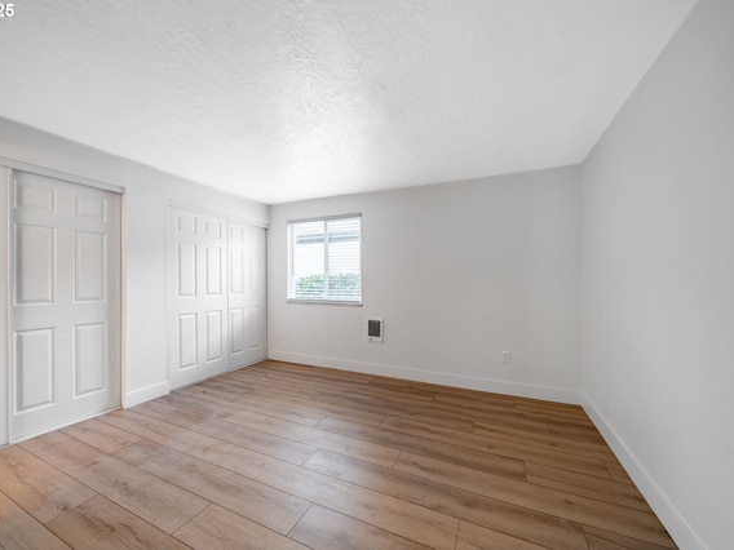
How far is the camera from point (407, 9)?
1201 millimetres

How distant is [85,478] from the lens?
5.90 feet

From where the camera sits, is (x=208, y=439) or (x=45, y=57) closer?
(x=45, y=57)

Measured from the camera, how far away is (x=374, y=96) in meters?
1.77

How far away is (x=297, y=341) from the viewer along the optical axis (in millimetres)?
4261

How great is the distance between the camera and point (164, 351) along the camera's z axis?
3111 millimetres

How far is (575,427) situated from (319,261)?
11.2 feet

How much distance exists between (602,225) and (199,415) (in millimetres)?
3918

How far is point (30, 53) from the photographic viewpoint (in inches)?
56.9

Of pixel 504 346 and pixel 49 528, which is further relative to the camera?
pixel 504 346

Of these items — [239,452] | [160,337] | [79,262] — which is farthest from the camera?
[160,337]

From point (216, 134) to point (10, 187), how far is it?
1578mm

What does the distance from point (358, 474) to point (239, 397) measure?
1.80m

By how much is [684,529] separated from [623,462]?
0.68 metres

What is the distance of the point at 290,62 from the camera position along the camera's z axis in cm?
150

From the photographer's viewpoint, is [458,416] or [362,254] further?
[362,254]

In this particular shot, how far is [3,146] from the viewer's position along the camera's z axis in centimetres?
208

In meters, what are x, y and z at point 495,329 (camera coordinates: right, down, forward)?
(1.46, 0.62, 3.15)

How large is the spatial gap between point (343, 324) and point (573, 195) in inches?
121

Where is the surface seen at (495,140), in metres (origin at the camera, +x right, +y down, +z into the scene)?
(1.09, -1.14, 2.36)

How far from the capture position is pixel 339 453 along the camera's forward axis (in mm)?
2048

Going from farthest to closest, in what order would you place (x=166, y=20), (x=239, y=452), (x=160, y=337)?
1. (x=160, y=337)
2. (x=239, y=452)
3. (x=166, y=20)

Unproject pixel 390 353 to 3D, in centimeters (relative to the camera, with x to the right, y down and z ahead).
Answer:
(32, 103, 366)
